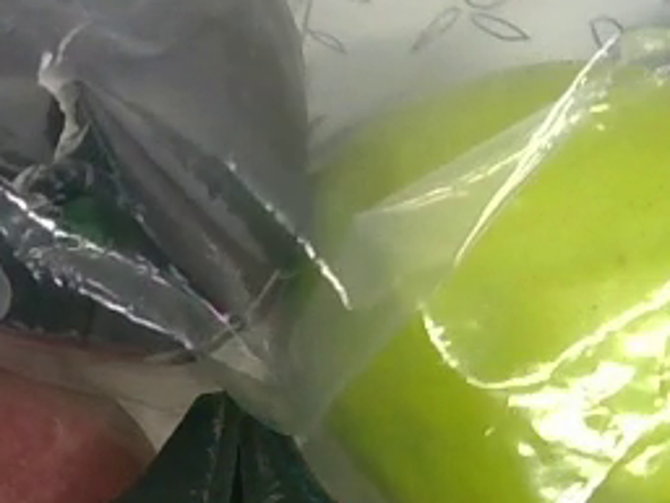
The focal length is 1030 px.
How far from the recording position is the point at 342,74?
0.539ft

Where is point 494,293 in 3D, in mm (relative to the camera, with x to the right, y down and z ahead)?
(18, 5, 118)

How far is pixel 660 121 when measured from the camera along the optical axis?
128 millimetres

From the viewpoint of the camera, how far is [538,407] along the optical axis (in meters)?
0.115

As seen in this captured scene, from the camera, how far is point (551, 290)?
0.118 m

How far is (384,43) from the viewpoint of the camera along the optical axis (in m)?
0.164

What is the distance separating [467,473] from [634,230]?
0.111 feet

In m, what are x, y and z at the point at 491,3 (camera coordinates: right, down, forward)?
(0.024, -0.039, 0.166)

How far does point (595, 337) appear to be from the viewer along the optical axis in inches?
4.60

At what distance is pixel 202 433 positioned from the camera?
124 mm

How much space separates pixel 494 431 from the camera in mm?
115

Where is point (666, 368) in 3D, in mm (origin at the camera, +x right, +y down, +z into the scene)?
(37, 13, 117)

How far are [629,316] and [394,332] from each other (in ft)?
0.086

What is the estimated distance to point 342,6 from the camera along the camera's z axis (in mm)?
160
